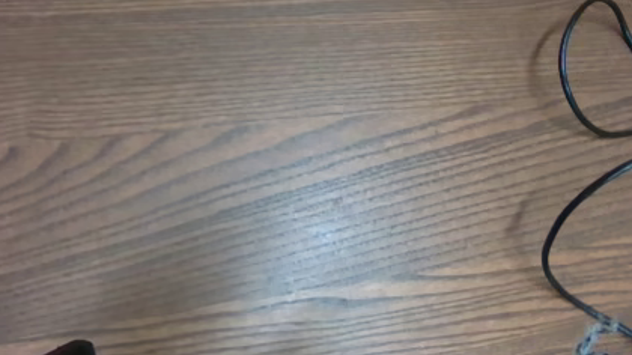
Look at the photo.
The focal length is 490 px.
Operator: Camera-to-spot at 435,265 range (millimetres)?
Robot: 344
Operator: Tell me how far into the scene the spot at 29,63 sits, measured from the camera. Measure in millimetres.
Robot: 337
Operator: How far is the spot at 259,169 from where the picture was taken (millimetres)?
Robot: 342
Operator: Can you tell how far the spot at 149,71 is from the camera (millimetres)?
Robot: 347
